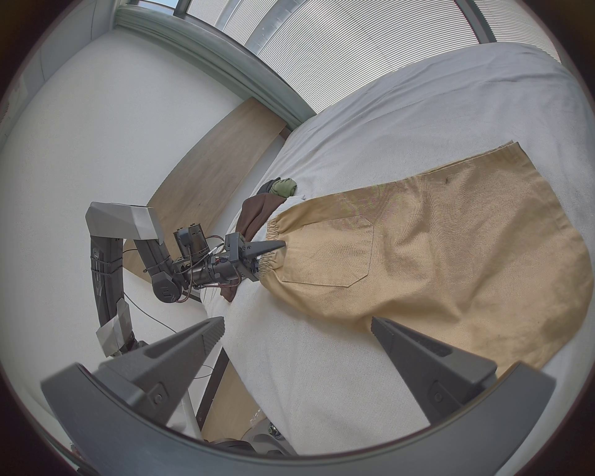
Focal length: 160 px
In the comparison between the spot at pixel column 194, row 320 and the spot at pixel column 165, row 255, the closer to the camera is the spot at pixel column 165, row 255.
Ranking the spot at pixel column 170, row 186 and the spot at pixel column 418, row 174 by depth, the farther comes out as the spot at pixel column 170, row 186.
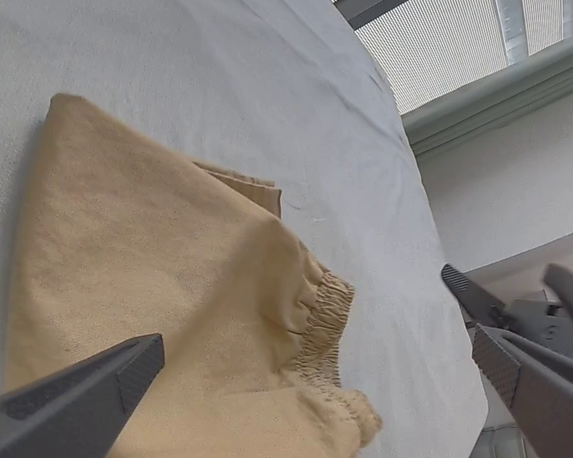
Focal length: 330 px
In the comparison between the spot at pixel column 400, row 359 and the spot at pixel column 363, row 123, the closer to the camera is the spot at pixel column 400, row 359.
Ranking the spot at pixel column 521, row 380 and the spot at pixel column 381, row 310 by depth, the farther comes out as the spot at pixel column 381, row 310.
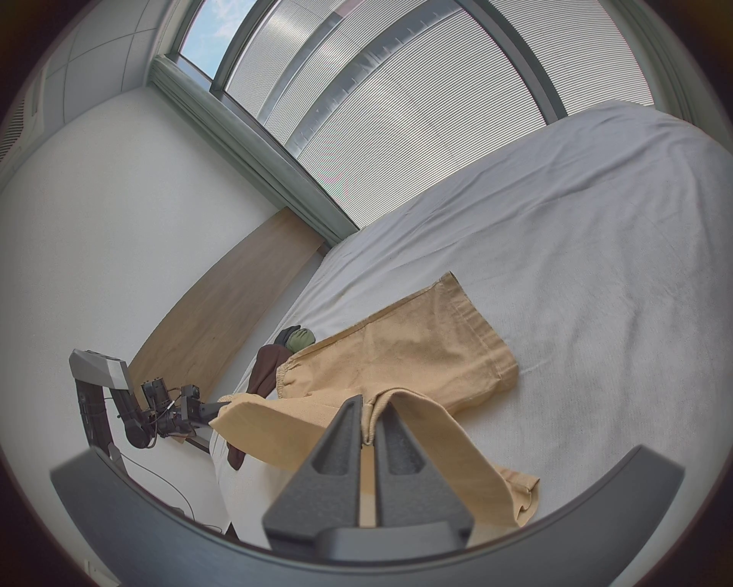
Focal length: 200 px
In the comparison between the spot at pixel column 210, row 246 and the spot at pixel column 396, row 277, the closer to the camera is the spot at pixel column 396, row 277.
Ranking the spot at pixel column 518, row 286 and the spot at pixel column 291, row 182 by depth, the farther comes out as the spot at pixel column 291, row 182.
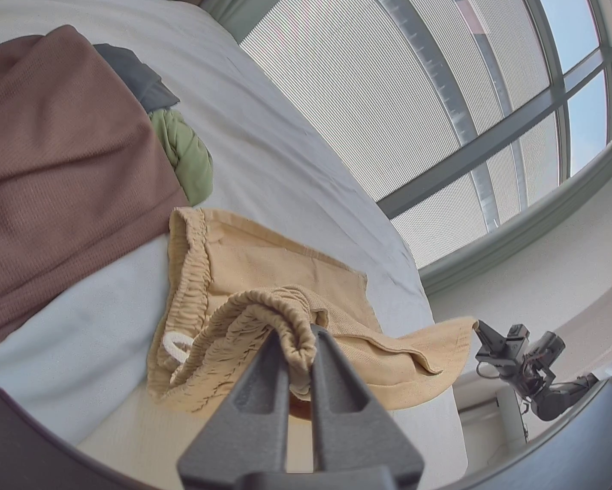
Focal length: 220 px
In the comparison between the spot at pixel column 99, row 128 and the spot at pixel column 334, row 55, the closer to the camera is the spot at pixel column 99, row 128.
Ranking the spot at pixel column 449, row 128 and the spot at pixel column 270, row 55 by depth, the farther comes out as the spot at pixel column 449, row 128.
